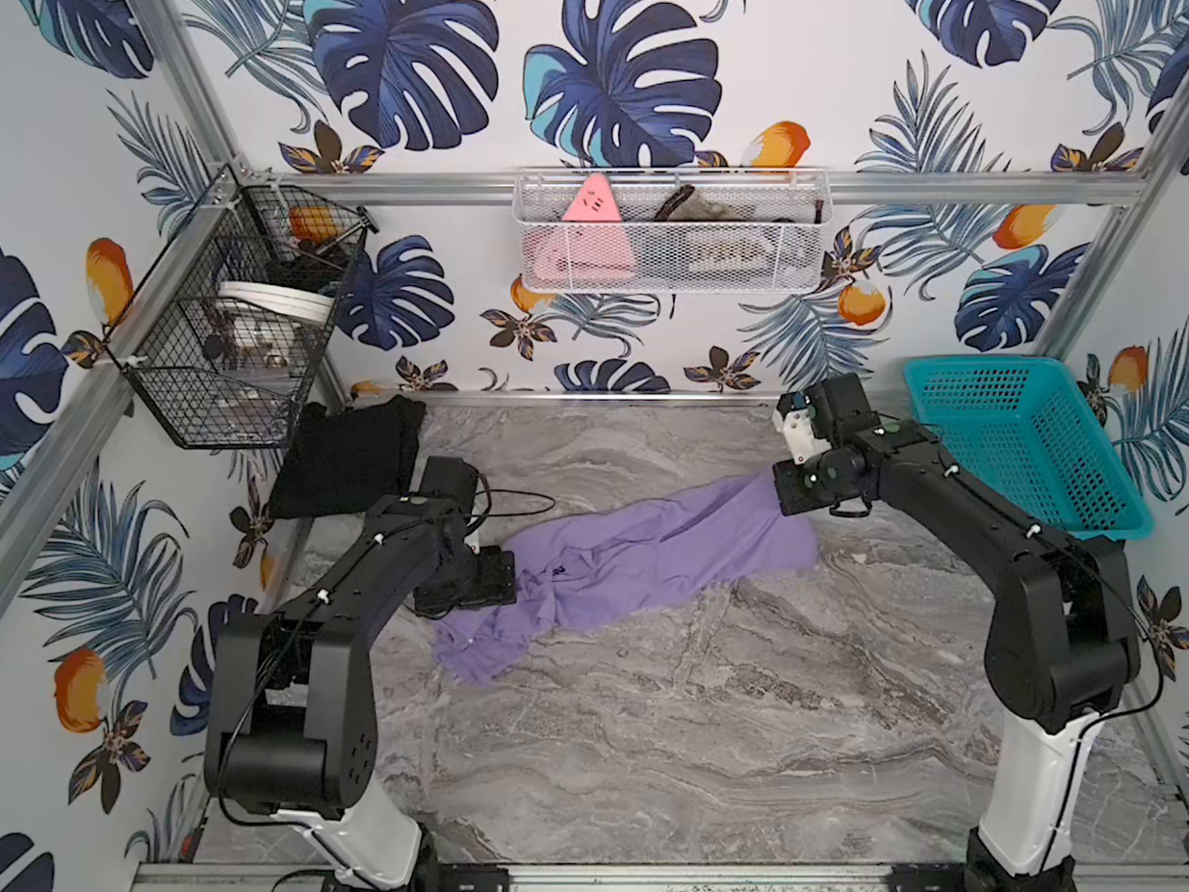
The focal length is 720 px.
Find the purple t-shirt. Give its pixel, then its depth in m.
(573, 571), 1.020 m
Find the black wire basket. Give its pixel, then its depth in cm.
(221, 352), 94.8 cm
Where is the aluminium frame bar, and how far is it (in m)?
(708, 184), 0.942 m
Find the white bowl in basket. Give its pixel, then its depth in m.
(284, 301), 0.814 m
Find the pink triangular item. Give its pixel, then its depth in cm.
(591, 245), 88.3 cm
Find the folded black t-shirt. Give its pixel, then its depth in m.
(368, 445), 1.138 m
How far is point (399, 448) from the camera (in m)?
1.132
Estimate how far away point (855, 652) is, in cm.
95.6
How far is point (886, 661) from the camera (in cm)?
94.6
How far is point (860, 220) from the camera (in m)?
1.015
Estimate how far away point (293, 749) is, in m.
0.469
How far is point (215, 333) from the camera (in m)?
0.934
